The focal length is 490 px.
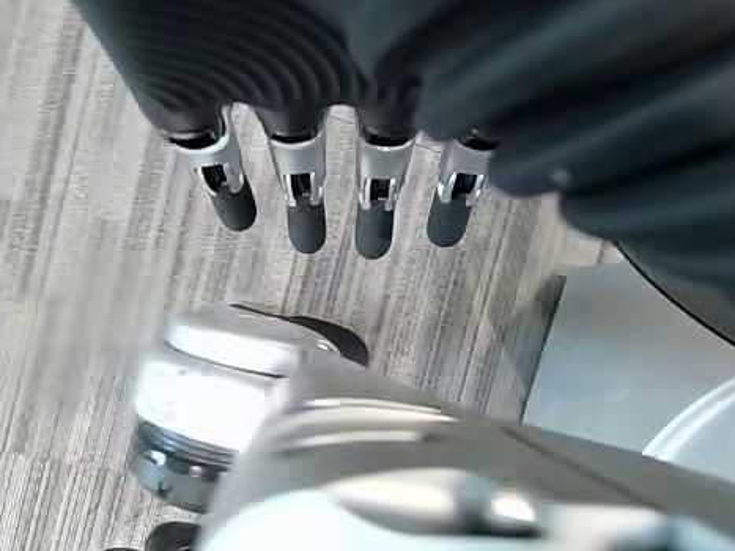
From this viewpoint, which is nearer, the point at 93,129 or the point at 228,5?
the point at 228,5

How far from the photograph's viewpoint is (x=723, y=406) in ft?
1.174

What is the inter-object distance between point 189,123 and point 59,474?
0.554 m

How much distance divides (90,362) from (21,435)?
104 millimetres

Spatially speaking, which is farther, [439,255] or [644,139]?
[439,255]

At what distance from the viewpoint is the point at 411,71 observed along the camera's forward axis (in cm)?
7.6

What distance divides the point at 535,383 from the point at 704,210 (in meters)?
0.516

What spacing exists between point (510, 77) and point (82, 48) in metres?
0.588

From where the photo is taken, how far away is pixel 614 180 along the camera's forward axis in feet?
0.241

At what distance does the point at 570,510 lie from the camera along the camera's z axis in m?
0.078

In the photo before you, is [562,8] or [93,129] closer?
[562,8]

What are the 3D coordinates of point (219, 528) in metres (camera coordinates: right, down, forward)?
(-0.027, 0.045, 0.086)

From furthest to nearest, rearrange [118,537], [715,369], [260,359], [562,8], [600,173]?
[118,537] → [715,369] → [260,359] → [600,173] → [562,8]

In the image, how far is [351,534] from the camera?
0.075 m

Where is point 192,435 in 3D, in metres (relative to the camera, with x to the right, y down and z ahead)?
(-0.090, 0.082, 0.246)

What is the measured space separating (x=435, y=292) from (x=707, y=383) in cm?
26.2

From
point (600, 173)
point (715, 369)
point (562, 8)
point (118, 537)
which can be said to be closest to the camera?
point (562, 8)

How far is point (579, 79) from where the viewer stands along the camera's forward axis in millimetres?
64

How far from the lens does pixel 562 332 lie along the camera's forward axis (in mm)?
542

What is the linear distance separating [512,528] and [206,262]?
500 millimetres

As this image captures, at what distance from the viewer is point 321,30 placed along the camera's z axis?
0.076 meters

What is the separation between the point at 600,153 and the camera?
70 millimetres

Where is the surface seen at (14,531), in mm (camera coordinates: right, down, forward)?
(-377, 274, 501)
